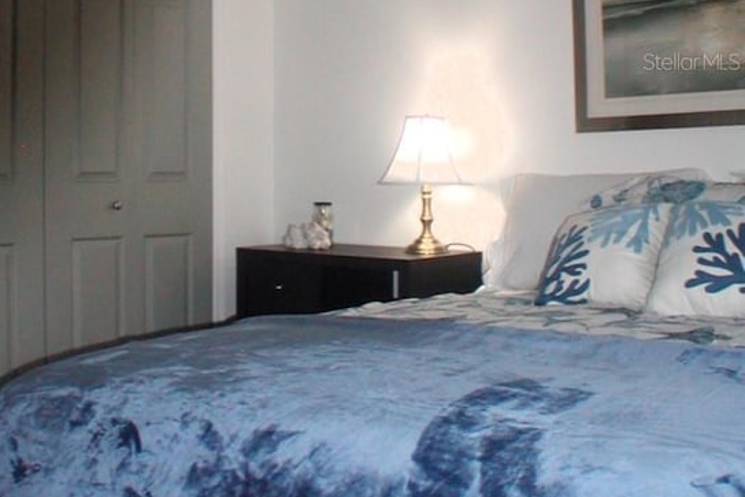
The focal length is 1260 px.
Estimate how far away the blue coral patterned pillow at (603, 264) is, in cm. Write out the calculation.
Edges: (537, 302), (670, 206)
True size ≈ 41.4 cm
Apparent size = √((670 - 537)² + (302 - 206)²) = 164 px
Depth = focal length · true size / apparent size = 1260 · 41.4 / 164 = 318.1 cm
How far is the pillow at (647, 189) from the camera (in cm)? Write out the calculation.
Edges: (592, 195), (707, 185)
True size ≈ 32.0 cm
Apparent size = √((707 - 592)² + (195 - 185)²) = 115 px
Depth = focal length · true size / apparent size = 1260 · 32.0 / 115 = 350.6 cm
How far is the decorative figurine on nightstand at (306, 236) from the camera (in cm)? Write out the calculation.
Edges: (281, 240), (332, 240)
True size ≈ 18.1 cm
Apparent size = 332 - 281 = 51 px
Depth = focal length · true size / apparent size = 1260 · 18.1 / 51 = 447.2 cm
